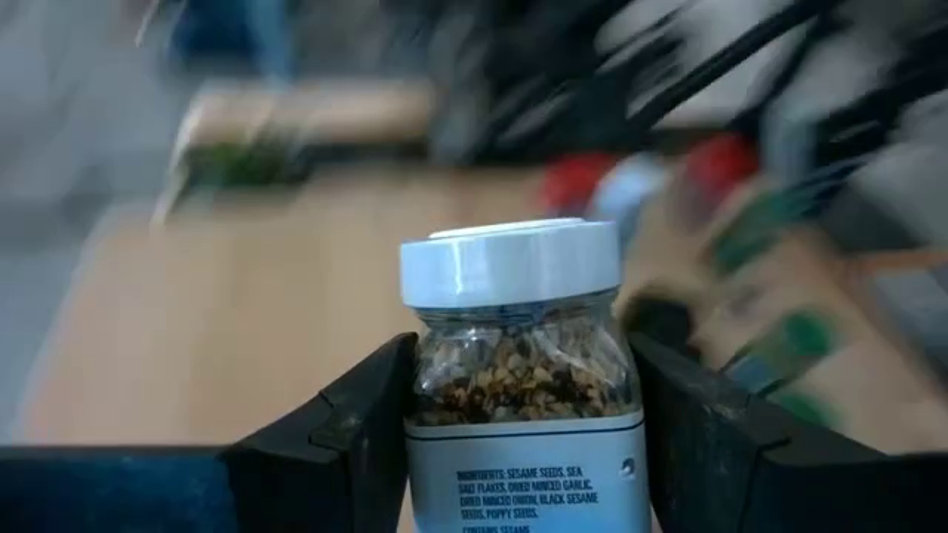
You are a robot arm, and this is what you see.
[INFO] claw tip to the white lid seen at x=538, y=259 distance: 0.03 m.
